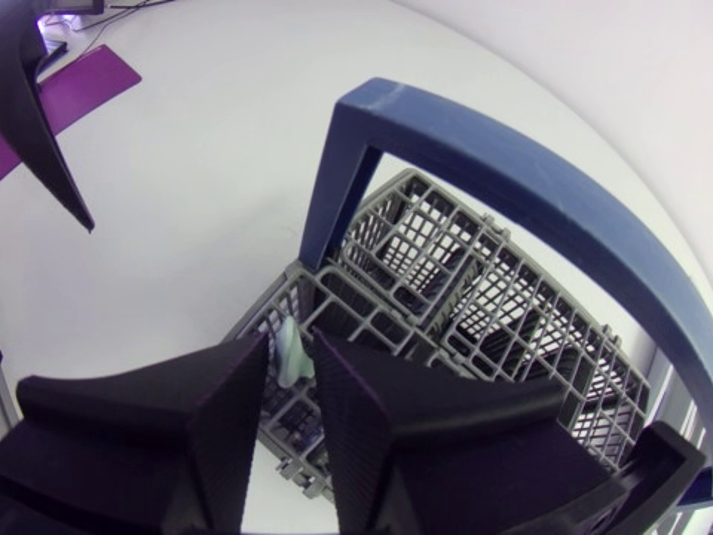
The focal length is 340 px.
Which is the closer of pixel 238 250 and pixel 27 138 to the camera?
pixel 27 138

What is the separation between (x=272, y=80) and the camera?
38.1cm

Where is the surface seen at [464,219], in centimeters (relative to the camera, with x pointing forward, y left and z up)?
(17.1, -5.7, 2.5)

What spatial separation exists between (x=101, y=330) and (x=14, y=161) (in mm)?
332

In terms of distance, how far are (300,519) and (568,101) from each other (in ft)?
2.378

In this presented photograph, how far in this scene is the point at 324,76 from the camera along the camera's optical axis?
39.8 cm

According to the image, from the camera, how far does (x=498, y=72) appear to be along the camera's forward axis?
19.25 inches

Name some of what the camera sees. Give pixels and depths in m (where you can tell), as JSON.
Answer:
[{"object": "blue handle", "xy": [532, 195], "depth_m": 0.051}, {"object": "grey mesh cutlery basket", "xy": [487, 303]}, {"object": "pale blue utensil", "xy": [291, 357]}]

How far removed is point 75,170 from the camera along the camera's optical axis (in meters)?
0.279

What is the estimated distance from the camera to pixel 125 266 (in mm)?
246

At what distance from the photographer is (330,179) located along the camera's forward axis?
3.49 inches

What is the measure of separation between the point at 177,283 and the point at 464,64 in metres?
0.536

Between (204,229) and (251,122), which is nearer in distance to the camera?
(204,229)

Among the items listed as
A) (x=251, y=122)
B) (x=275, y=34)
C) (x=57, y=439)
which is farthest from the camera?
(x=275, y=34)

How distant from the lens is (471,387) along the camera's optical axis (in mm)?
54

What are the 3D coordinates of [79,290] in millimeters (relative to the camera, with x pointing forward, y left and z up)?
(227, 244, -25)

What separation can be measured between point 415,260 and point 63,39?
3.004ft

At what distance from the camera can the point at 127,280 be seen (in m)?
0.241
